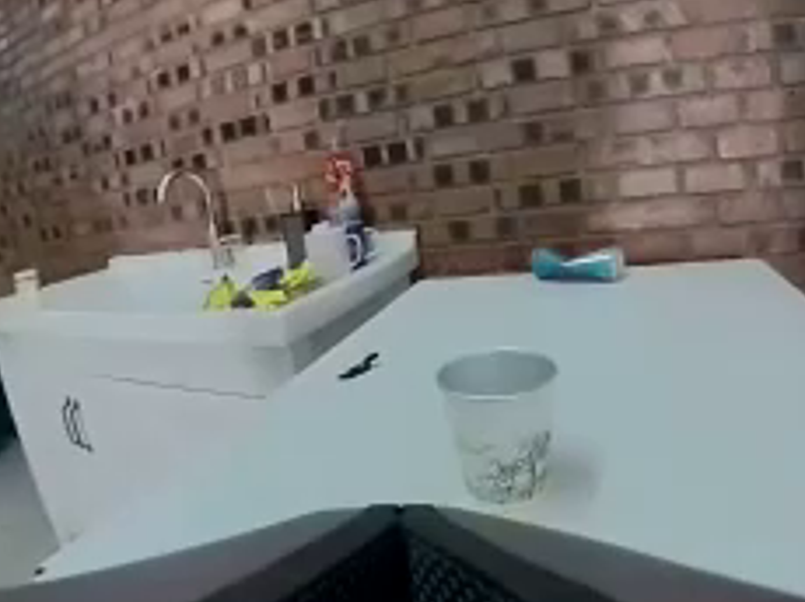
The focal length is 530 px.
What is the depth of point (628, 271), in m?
0.821
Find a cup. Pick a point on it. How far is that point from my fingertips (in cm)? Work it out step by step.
Where the fingertips would meet: at (367, 505), depth ≈ 10.7 cm
Cup: at (498, 439), depth ≈ 29.1 cm
Ahead = object depth - fingertip depth = 29.1 - 10.7 = 18.4 cm
Right of the fingertips ≈ 6.4 cm
Down from the fingertips ≈ 5.2 cm
Straight-line distance = √(ahead² + right² + down²) = √(18.4² + 6.4² + 5.2²) = 20.2 cm
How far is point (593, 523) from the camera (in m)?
0.279
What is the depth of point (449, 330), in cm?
66.5
